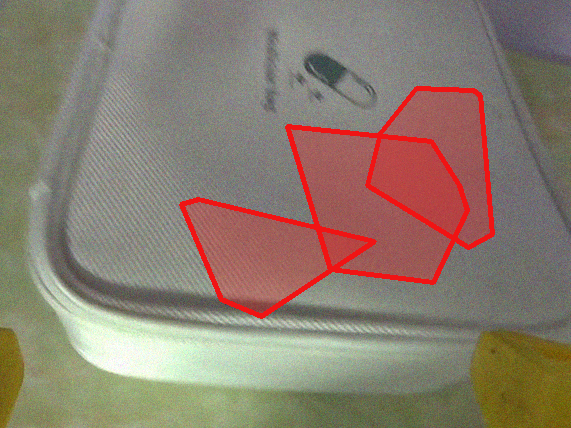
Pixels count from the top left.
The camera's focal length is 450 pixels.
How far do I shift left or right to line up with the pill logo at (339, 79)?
From here, 45 mm to the right.
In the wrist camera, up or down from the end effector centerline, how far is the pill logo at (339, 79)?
8 mm up in the tool frame.
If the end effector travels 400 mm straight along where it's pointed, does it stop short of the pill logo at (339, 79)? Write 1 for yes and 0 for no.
0
